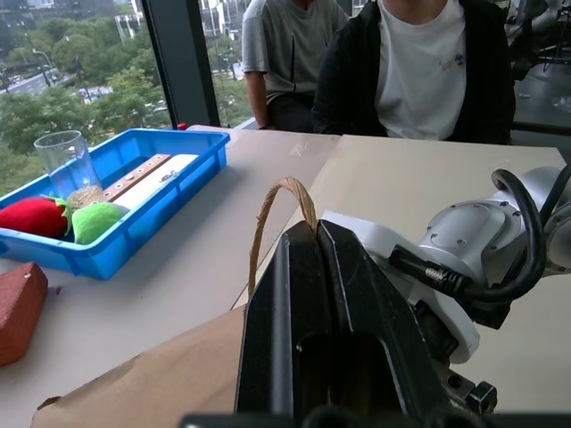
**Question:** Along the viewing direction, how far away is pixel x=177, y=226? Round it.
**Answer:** 20 inches.

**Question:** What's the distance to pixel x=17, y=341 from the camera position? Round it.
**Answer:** 13 inches.

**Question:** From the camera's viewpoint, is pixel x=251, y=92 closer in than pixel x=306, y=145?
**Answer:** No.

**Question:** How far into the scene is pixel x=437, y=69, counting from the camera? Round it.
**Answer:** 34 inches.

